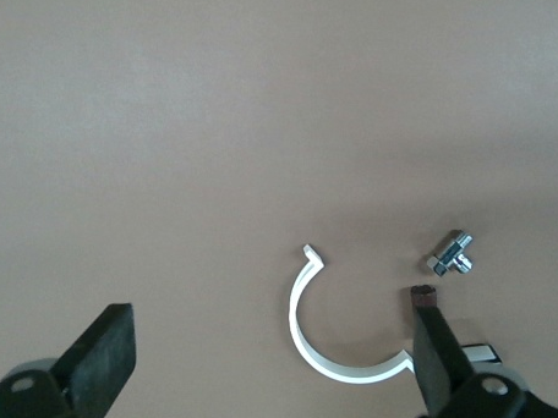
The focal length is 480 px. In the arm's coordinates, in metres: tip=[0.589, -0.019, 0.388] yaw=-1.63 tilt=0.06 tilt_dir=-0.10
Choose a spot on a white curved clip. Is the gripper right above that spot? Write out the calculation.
White curved clip: at (350, 374)
Going straight down, the gripper lands at: (295, 195)
Gap right in the image: about 0.061 m
Gap up in the image: about -0.215 m
Image right, in the arm's axes = (cos(yaw), sin(yaw)) = (cos(-1.63), sin(-1.63)) = (-0.059, -0.998)
Image up, in the arm's axes = (-sin(yaw), cos(yaw)) = (0.998, -0.059)
Move = gap right * image right + gap up * image up = 0.061 * (-0.059, -0.998) + (-0.215) * (0.998, -0.059) = (-0.218, -0.048) m
New position = tip + move = (0.589, -0.019) + (-0.218, -0.048) = (0.371, -0.067) m
Length of the move = sqrt((-0.218)^2 + (-0.048)^2) = 0.223 m
Lined up (within 0.02 m)? 0.223 >= 0.02, so no
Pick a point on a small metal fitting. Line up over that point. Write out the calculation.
Small metal fitting: at (450, 257)
Going straight down, the gripper lands at: (295, 195)
Gap right in the image: about 0.178 m
Gap up in the image: about -0.074 m
Image right, in the arm's axes = (cos(yaw), sin(yaw)) = (cos(-1.63), sin(-1.63)) = (-0.059, -0.998)
Image up, in the arm's axes = (-sin(yaw), cos(yaw)) = (0.998, -0.059)
Move = gap right * image right + gap up * image up = 0.178 * (-0.059, -0.998) + (-0.074) * (0.998, -0.059) = (-0.084, -0.173) m
New position = tip + move = (0.589, -0.019) + (-0.084, -0.173) = (0.505, -0.192) m
Length of the move = sqrt((-0.084)^2 + (-0.173)^2) = 0.192 m
Lined up already (within 0.02 m)? 0.192 >= 0.02, so no
